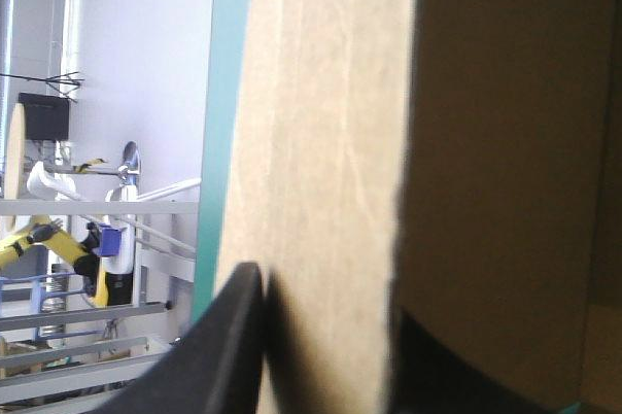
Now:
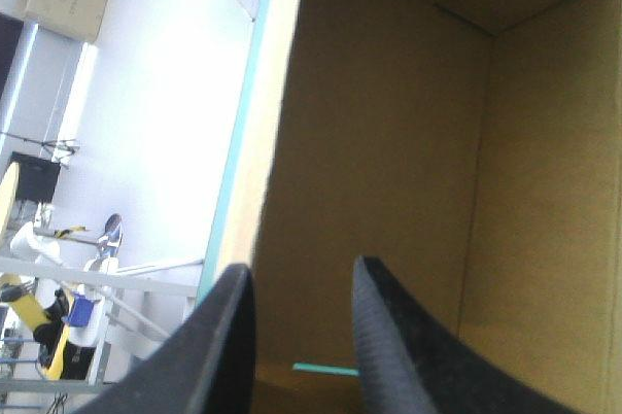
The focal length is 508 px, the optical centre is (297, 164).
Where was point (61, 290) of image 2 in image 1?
[92, 223]
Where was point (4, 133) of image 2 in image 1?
[6, 75]
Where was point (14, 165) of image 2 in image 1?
[18, 106]
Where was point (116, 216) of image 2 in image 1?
[132, 144]
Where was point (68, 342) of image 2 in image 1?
[106, 271]
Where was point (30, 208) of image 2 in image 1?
[48, 148]
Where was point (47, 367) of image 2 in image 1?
[93, 295]
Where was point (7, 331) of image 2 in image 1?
[53, 266]
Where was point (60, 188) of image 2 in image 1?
[73, 124]
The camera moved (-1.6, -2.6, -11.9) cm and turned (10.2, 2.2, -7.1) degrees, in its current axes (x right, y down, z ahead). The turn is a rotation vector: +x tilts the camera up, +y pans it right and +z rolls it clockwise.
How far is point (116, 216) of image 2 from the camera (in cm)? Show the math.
In image 1: (132, 144)
Lens distortion: small
Without the rotation = (132, 144) rotated by (-10.2, -2.2, 7.1) degrees = (107, 213)
Parallax in x = 107 − 116 = -9 px, too small to triangulate
Depth ≈ 353.2 cm
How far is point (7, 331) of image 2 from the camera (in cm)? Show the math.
In image 1: (53, 266)
Lens distortion: small
Without the rotation = (53, 266) rotated by (-10.2, -2.2, 7.1) degrees = (-2, 332)
Parallax in x = -2 − 7 = -9 px, too small to triangulate
Depth ≈ 400.3 cm
